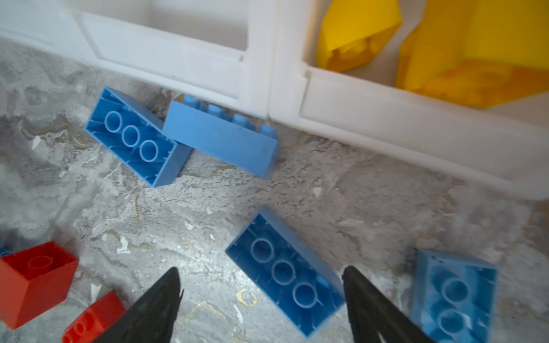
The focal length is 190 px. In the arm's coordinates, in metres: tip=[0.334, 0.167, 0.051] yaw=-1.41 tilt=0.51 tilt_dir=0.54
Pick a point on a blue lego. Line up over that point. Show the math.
Blue lego: at (269, 253)
Going straight down, the gripper lands at: (265, 261)
Gap right in the picture ≈ 0.003 m
Gap up in the picture ≈ 0.004 m
Picture right, in the arm's axes = (cos(yaw), sin(yaw)) = (cos(-1.41), sin(-1.41)) = (0.160, -0.987)
Picture up, in the arm's axes = (-sin(yaw), cos(yaw)) = (0.987, 0.160)
Move = gap right × picture right + gap up × picture up = 0.003 × (0.160, -0.987) + 0.004 × (0.987, 0.160) = (0.004, -0.002) m
New position = tip + move = (0.334, 0.167) + (0.004, -0.002) = (0.338, 0.165) m
Length of the move = √(0.004² + (-0.002)²) = 0.004 m
Lined up before the move (within 0.02 m)? 0.004 < 0.02, so yes
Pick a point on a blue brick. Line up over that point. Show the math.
Blue brick: at (454, 282)
Going straight down, the gripper lands at: (265, 261)
Gap right in the picture ≈ 0.102 m
Gap up in the picture ≈ -0.007 m
Picture right, in the arm's axes = (cos(yaw), sin(yaw)) = (cos(-1.41), sin(-1.41)) = (0.160, -0.987)
Picture up, in the arm's axes = (-sin(yaw), cos(yaw)) = (0.987, 0.160)
Move = gap right × picture right + gap up × picture up = 0.102 × (0.160, -0.987) + (-0.007) × (0.987, 0.160) = (0.009, -0.102) m
New position = tip + move = (0.334, 0.167) + (0.009, -0.102) = (0.343, 0.065) m
Length of the move = √(0.009² + (-0.102)²) = 0.102 m
Lined up before the move (within 0.02 m)? 0.102 ≥ 0.02, so no
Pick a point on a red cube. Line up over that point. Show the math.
Red cube: at (37, 270)
Going straight down, the gripper lands at: (265, 261)
Gap right in the picture ≈ -0.169 m
Gap up in the picture ≈ -0.020 m
Picture right, in the arm's axes = (cos(yaw), sin(yaw)) = (cos(-1.41), sin(-1.41)) = (0.160, -0.987)
Picture up, in the arm's axes = (-sin(yaw), cos(yaw)) = (0.987, 0.160)
Move = gap right × picture right + gap up × picture up = -0.169 × (0.160, -0.987) + (-0.020) × (0.987, 0.160) = (-0.047, 0.164) m
New position = tip + move = (0.334, 0.167) + (-0.047, 0.164) = (0.287, 0.331) m
Length of the move = √((-0.047)² + 0.164²) = 0.171 m
Lined up before the move (within 0.02 m)? 0.171 ≥ 0.02, so no
